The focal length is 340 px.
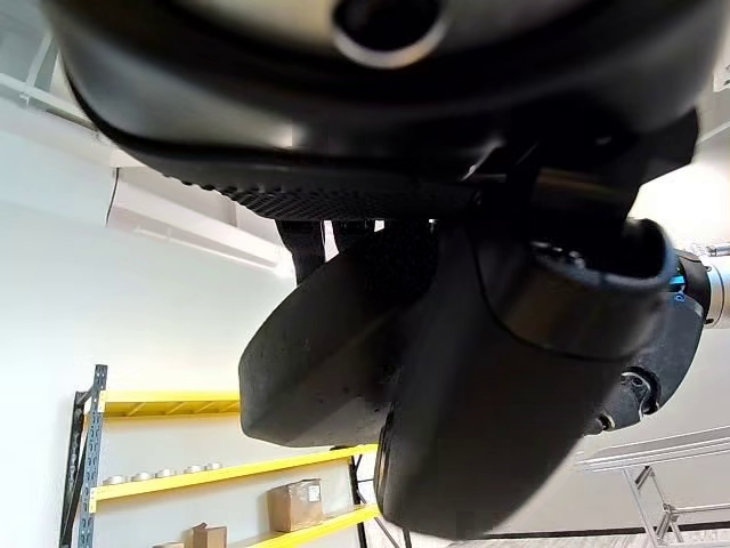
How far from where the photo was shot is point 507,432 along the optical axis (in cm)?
7.6

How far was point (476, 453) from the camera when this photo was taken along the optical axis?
7.9 cm

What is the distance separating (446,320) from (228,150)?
2.09 inches

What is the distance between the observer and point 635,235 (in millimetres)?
64

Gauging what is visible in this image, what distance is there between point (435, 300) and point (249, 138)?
49mm

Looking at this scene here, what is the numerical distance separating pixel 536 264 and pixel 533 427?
39mm

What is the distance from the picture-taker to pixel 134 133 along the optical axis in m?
0.06

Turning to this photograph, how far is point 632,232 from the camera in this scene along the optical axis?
0.06 meters

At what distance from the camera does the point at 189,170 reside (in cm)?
6.7

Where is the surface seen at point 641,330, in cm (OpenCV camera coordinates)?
(4.8, 0.8, 6.3)

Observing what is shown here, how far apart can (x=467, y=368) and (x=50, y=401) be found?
5.814ft

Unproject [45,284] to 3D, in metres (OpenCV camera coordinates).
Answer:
(-1.355, -0.010, 1.377)

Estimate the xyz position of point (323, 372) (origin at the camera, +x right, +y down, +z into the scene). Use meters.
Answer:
(-0.016, 0.024, 0.096)

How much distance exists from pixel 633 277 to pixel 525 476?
0.05 meters

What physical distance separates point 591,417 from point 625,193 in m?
0.05

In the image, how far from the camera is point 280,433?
12.0 cm

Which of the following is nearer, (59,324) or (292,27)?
(292,27)

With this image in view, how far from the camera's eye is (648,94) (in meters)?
0.05

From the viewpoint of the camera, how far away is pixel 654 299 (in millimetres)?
60

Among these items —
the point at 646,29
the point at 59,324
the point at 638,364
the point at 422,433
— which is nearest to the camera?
the point at 646,29

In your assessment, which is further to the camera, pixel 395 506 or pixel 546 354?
pixel 395 506

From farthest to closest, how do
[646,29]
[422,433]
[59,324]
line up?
[59,324] > [422,433] > [646,29]

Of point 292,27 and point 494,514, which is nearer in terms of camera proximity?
point 292,27
